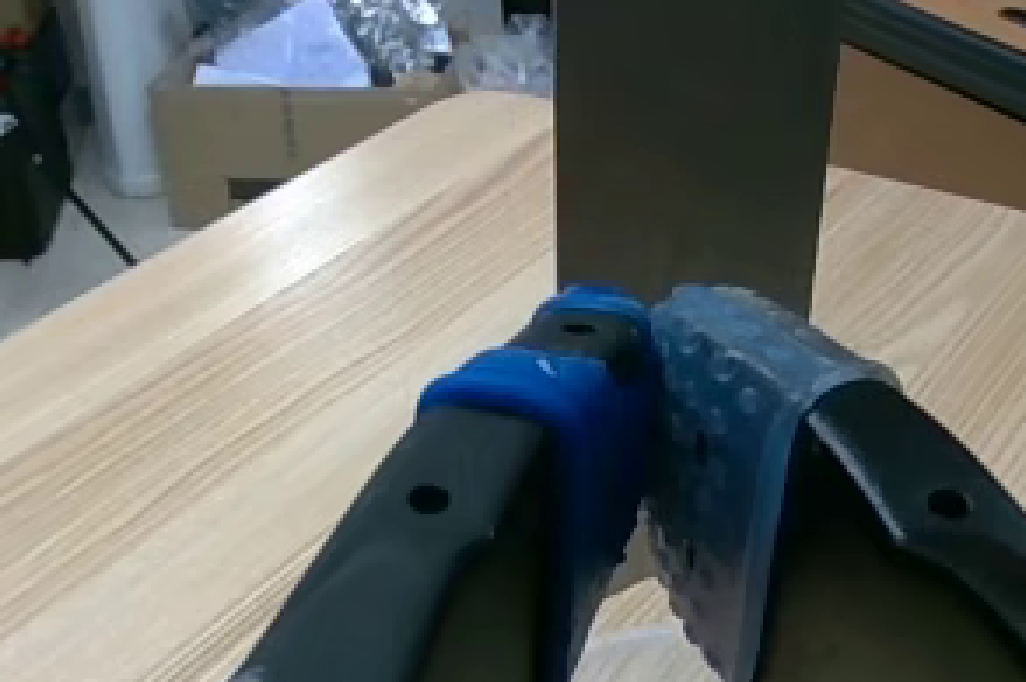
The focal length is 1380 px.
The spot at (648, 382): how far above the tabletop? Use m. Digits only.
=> 0.229
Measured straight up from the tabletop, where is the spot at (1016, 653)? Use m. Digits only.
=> 0.242
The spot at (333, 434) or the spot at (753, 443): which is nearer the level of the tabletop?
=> spot at (333, 434)
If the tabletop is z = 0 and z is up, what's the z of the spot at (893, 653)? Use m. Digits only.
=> 0.232
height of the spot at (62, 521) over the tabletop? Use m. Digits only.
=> 0.000
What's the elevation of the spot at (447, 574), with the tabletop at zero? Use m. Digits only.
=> 0.243
